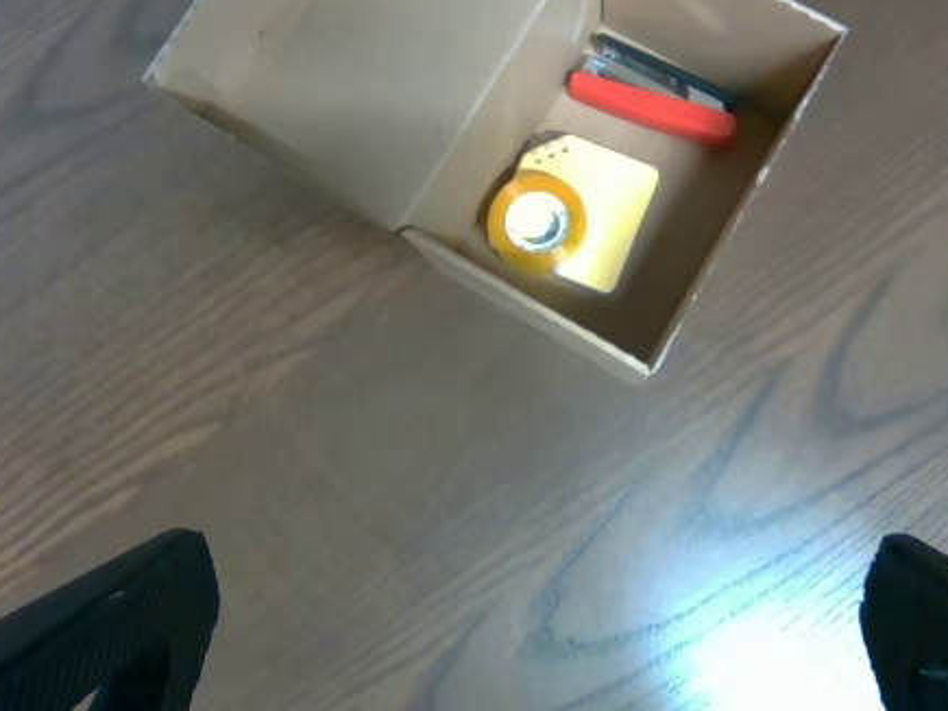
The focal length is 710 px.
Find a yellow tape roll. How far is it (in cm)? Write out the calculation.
Position in the image: (539, 208)
Edge pixels: (502, 256), (570, 188)
Apparent span = √((570 - 502)² + (256 - 188)²) = 96 px
Actual span ≈ 5.4 cm
Distance from the camera = focal length × actual span / apparent span = 710 × 5.4 / 96 = 39.9 cm
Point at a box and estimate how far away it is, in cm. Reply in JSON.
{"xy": [375, 46], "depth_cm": 35.5}
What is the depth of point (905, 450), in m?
0.398
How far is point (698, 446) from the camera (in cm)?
40.6
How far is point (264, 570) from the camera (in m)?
0.413
